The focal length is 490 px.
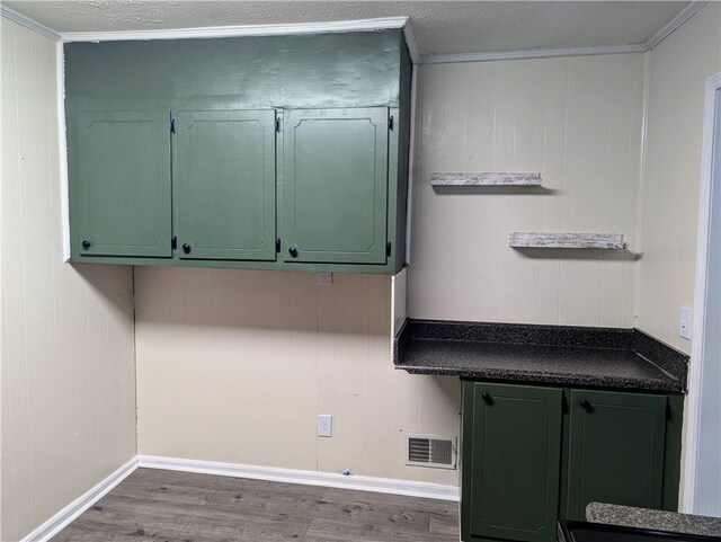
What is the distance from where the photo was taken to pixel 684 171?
195cm

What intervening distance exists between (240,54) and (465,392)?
177 cm

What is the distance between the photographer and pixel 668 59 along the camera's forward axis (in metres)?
2.10

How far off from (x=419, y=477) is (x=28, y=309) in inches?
80.5

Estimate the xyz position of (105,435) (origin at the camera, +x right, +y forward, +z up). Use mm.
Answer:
(-1360, 2621, -877)

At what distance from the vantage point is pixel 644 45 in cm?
227

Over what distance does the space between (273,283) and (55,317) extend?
103cm

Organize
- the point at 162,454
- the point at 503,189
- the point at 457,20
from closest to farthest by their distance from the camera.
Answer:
the point at 457,20, the point at 503,189, the point at 162,454

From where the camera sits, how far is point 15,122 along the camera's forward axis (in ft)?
6.70

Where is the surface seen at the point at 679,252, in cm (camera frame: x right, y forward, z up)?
(128, 197, 7)

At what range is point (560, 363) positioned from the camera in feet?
7.13

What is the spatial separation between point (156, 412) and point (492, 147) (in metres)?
2.39

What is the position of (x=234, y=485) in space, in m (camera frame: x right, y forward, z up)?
(-0.69, 2.69, -1.17)

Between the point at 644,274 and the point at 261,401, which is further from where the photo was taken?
the point at 261,401

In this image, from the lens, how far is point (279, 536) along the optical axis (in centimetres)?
225

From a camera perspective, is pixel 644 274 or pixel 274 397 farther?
pixel 274 397

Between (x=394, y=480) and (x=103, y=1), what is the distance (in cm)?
259

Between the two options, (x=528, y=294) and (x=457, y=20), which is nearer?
(x=457, y=20)

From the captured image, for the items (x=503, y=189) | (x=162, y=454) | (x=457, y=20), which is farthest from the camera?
(x=162, y=454)

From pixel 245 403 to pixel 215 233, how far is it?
3.51 ft

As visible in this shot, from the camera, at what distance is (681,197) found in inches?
77.7

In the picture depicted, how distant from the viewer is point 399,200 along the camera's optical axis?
7.08 feet

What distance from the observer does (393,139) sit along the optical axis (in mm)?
2064
